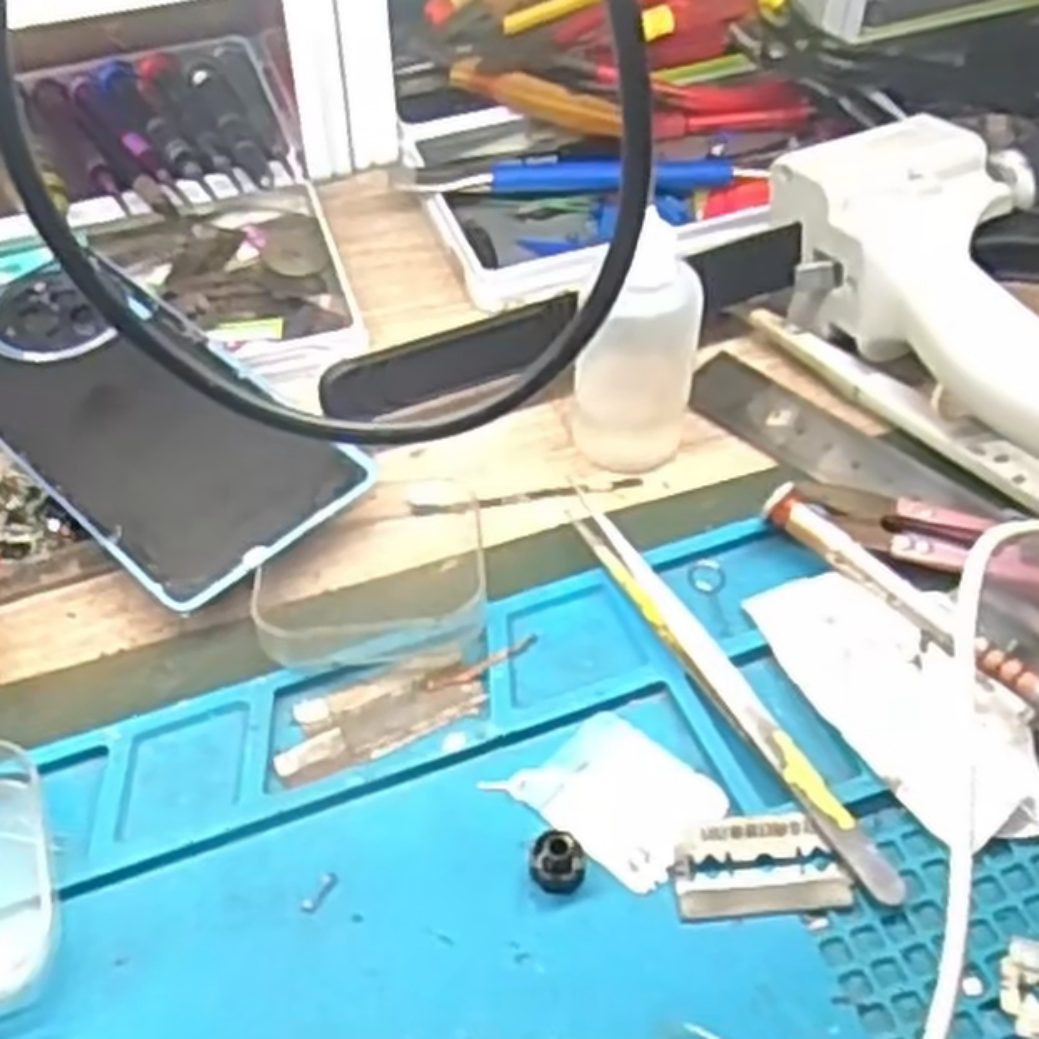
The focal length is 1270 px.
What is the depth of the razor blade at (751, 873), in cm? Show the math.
Edges: (673, 887), (848, 872)
True span ≈ 4.1 cm
Span in the image = √((848 - 673)² + (887 - 872)²) = 176 px
Depth = focal length × true span / span in the image = 1270 × 4.1 / 176 = 29.6 cm
